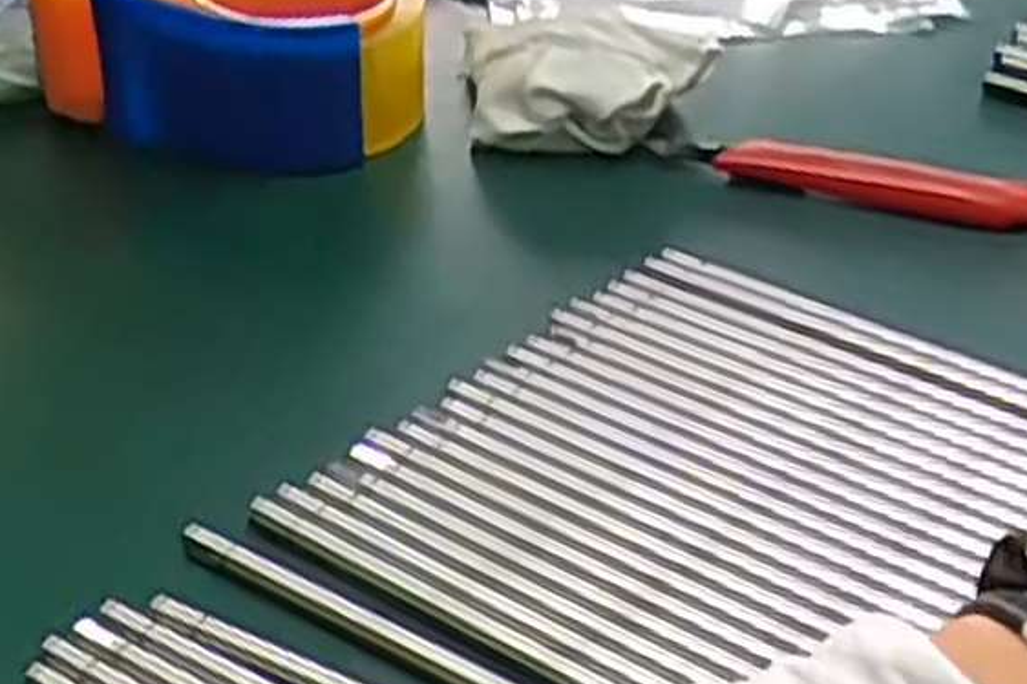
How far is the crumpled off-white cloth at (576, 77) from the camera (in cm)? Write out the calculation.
Edges: (463, 47), (720, 53)
True size ≈ 10.2 cm
Apparent size = √((720 - 463)² + (53 - 47)²) = 257 px
Focal length ≈ 1440 px
Distance from the camera = focal length × true size / apparent size = 1440 × 10.2 / 257 = 57.2 cm
